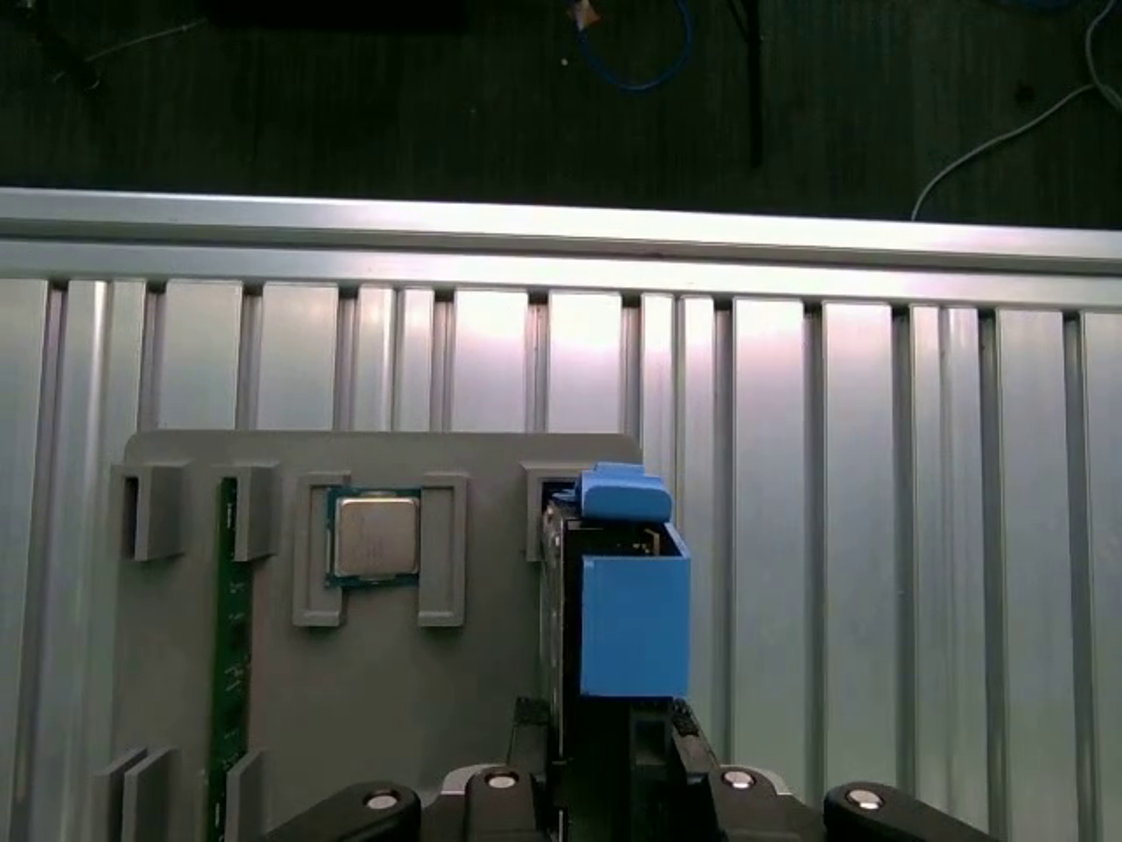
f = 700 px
measured depth of the small silver chip @ 376,527 ... 0.267 metres
the small silver chip @ 376,527 width ... 0.030 metres
